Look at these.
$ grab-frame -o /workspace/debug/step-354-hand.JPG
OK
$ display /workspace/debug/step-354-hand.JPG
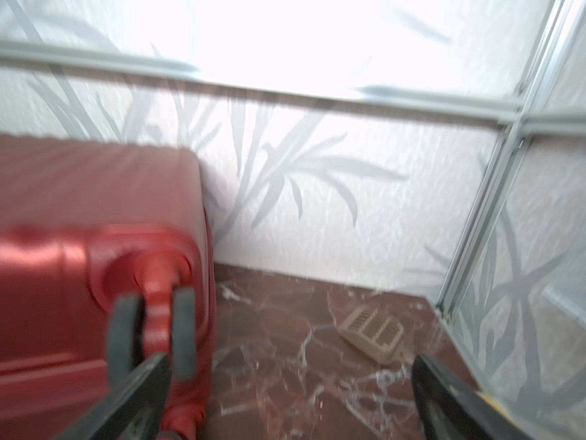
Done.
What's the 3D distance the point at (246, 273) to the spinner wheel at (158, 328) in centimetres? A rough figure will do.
42 centimeters

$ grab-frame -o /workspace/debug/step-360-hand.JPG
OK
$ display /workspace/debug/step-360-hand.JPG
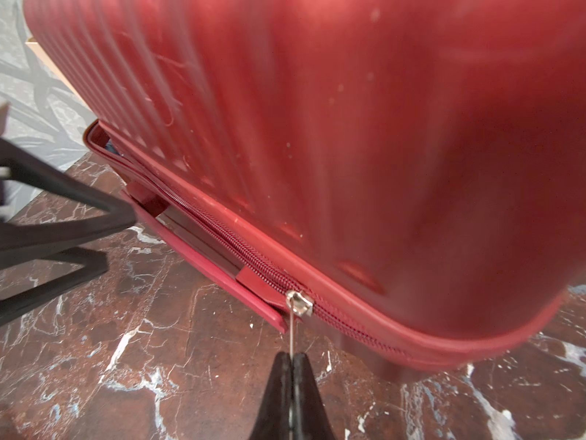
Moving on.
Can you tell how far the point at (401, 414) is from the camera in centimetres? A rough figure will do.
18 centimeters

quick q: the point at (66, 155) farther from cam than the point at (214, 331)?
Yes

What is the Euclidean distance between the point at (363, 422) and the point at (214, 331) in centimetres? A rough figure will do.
15 centimeters

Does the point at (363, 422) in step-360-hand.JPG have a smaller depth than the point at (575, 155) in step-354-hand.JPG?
Yes

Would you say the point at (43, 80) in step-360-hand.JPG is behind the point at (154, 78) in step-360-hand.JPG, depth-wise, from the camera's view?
Yes

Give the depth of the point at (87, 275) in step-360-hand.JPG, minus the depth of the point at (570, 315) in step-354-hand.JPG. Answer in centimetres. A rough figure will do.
-16 centimeters

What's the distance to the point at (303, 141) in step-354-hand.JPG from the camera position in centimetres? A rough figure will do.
52 centimeters

